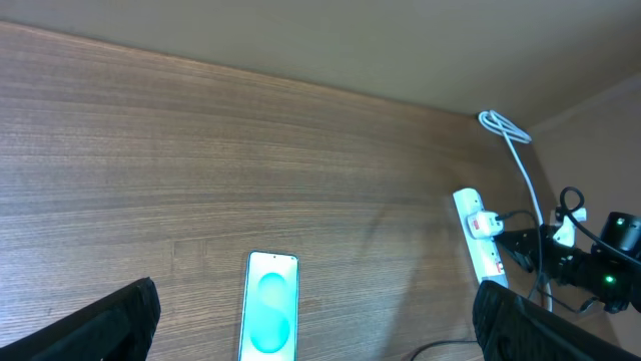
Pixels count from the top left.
| the phone position wrt fingertips | Left by 6cm, down by 25cm, forward by 22cm |
